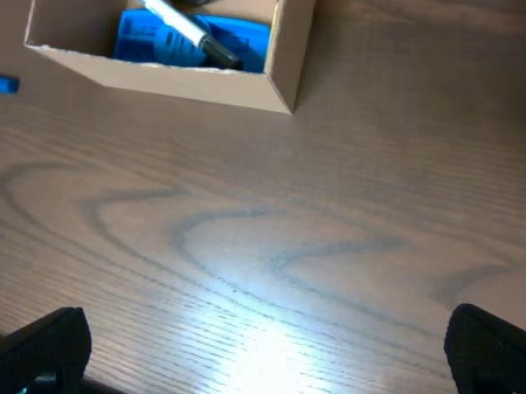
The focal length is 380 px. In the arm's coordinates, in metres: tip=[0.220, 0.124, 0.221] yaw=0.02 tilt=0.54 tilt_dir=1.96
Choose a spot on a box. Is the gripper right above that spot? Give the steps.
Box: at (74, 15)
Spot straight below the gripper: (323, 256)
Offset right in the picture ≈ -0.200 m
Offset up in the picture ≈ 0.201 m
Picture right, in the arm's axes = (cos(yaw), sin(yaw)) = (cos(0.02), sin(0.02)) = (1.000, 0.020)
Picture up, in the arm's axes = (-sin(yaw), cos(yaw)) = (-0.020, 1.000)
Move = offset right × picture right + offset up × picture up = -0.200 × (1.000, 0.020) + 0.201 × (-0.020, 1.000) = (-0.204, 0.197) m
Goal = tip + move = (0.220, 0.124) + (-0.204, 0.197) = (0.016, 0.321) m
Distance to move = √((-0.204)² + 0.197²) = 0.284 m
Lined up (within 0.02 m)? 0.284 ≥ 0.02, so no
